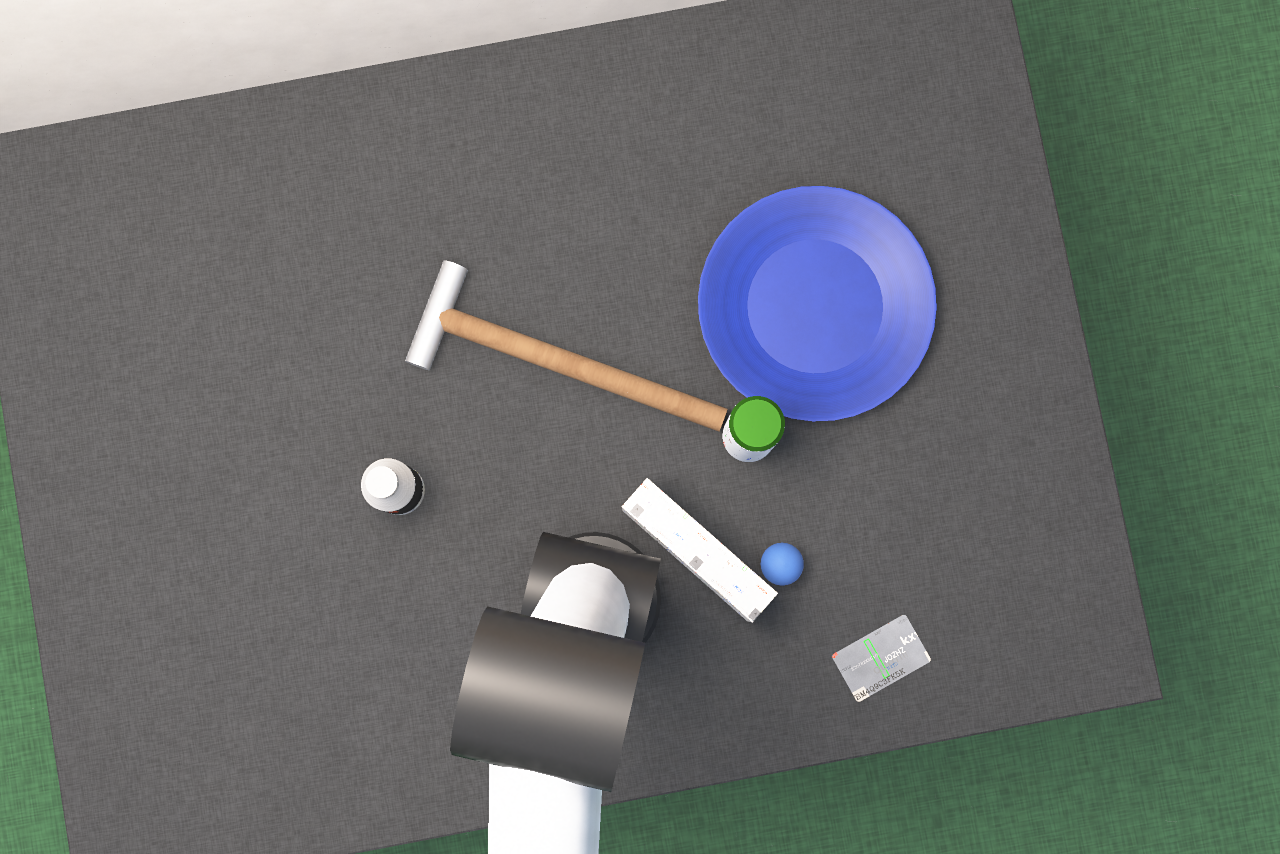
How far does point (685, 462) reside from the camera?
1.720m

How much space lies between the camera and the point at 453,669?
170.0 centimetres

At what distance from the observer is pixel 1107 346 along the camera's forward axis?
7.923 ft

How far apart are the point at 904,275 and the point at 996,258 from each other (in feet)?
0.329

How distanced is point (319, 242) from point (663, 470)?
426mm

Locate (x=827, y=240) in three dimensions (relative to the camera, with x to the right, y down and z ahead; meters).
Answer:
(0.193, -0.192, 1.738)

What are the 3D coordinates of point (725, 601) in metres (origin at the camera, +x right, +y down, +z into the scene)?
(0.086, 0.175, 1.693)

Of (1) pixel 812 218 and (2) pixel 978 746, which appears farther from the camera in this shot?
(2) pixel 978 746

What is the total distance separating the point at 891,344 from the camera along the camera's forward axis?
5.649 ft

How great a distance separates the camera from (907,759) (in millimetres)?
2358

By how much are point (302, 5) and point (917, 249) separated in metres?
0.649

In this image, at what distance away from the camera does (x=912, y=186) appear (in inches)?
68.82

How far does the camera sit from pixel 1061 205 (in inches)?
95.88

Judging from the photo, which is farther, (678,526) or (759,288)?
(759,288)

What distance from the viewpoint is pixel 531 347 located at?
1.706 m

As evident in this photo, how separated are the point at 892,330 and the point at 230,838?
83.9 cm

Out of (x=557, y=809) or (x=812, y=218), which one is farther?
(x=812, y=218)
